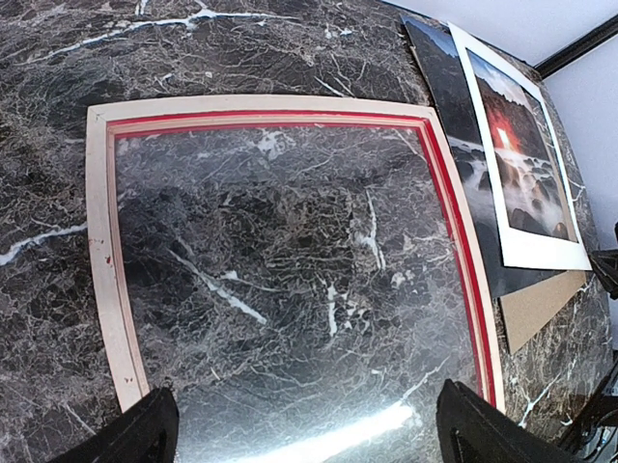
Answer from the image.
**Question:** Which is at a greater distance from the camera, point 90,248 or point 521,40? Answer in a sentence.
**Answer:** Between point 90,248 and point 521,40, the one lying at greater depth is point 521,40.

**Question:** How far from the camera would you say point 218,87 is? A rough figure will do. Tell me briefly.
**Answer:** From the lens, point 218,87 is about 0.26 metres away.

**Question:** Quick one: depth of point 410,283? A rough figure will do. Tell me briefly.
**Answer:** The depth at point 410,283 is 0.29 metres.

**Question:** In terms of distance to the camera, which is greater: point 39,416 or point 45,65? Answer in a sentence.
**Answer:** In terms of distance to the camera, between point 39,416 and point 45,65 the larger belongs to point 45,65.

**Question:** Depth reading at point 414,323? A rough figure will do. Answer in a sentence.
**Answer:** In this image, the depth of point 414,323 is roughly 0.28 metres.

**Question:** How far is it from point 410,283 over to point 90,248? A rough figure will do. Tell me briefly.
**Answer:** The distance of point 410,283 from point 90,248 is about 0.26 metres.

